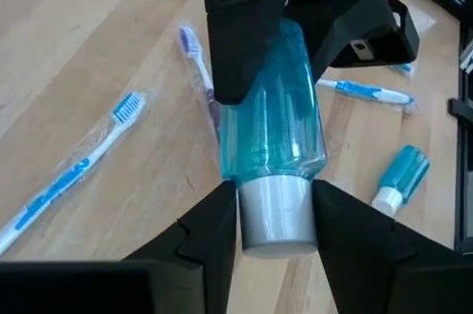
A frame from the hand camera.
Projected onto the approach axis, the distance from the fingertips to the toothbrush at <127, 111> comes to 15.1 cm.
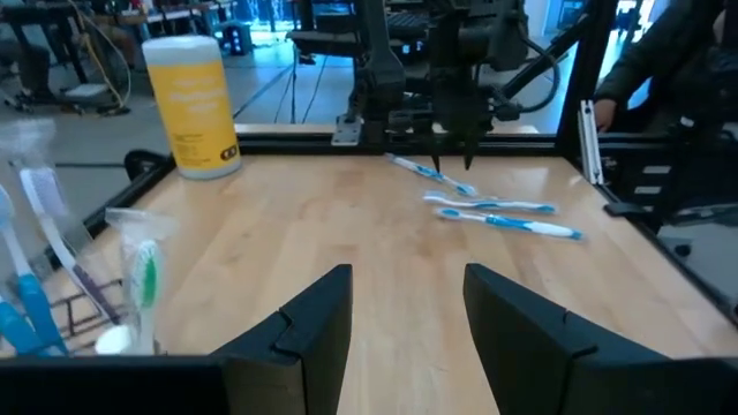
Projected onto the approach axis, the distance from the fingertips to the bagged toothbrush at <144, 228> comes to 5.4 cm.
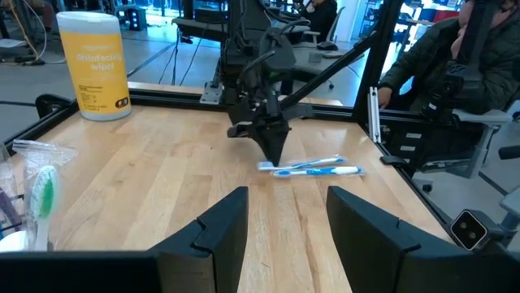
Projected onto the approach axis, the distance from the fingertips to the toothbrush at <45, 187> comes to 2.9 cm.
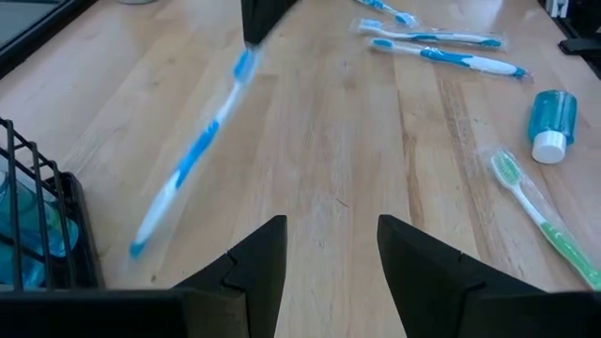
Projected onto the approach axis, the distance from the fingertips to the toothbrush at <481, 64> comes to 28.5 cm.
